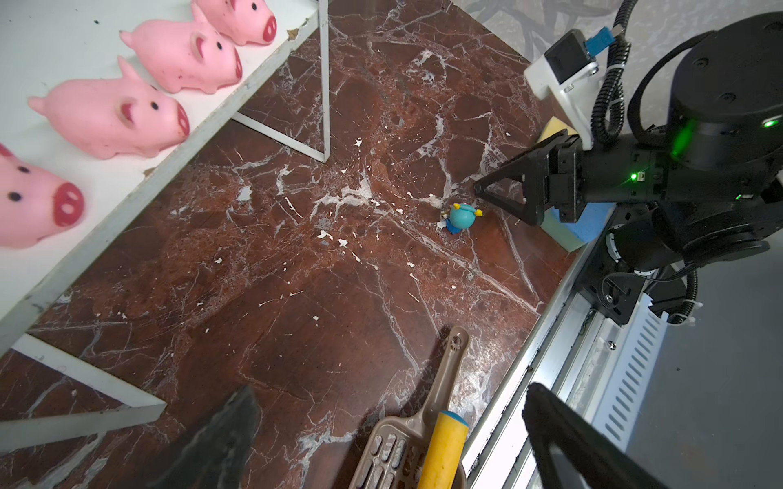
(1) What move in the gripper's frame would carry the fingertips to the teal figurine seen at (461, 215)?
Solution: right 8.8 cm, down 3.0 cm, forward 24.1 cm
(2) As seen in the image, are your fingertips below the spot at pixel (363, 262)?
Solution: yes
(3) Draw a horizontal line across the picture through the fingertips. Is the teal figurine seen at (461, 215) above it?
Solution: yes
